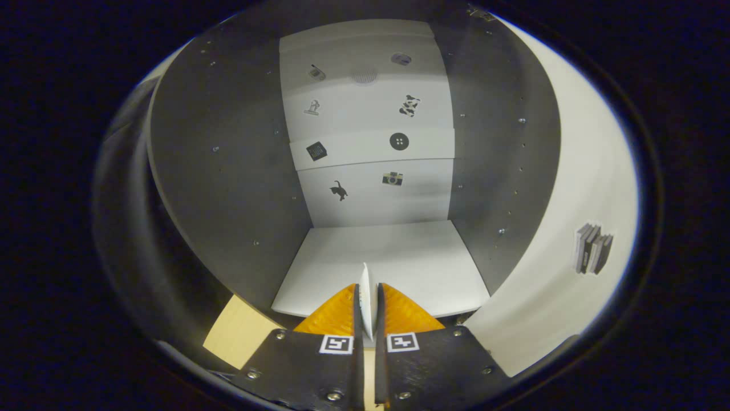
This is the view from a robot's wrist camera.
Point (x=234, y=206) has a depth from the camera of 203 mm.
Relative to the camera, point (x=366, y=193) sits at a depth of 426 mm.
Subtracting the depth of point (x=514, y=178) from that of point (x=329, y=273) gives 144 mm.
Relative to the camera, point (x=374, y=179) sits at a depth of 408 mm.
In this photo, of point (x=303, y=115) and point (x=478, y=148), the more distant one is point (x=303, y=115).
